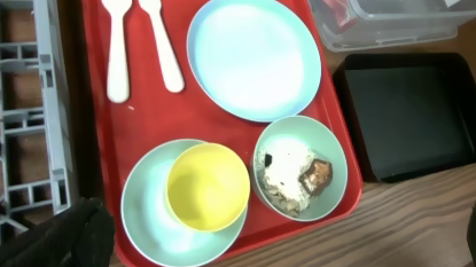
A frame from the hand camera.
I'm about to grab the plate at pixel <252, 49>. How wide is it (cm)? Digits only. 18.5
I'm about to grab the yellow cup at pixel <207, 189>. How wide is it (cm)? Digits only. 7.4
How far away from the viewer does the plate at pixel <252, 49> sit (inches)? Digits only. 19.7
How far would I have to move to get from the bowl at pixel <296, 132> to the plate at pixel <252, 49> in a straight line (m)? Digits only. 0.126
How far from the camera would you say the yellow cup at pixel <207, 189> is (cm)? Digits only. 34.0
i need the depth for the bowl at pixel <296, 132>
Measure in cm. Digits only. 47.0
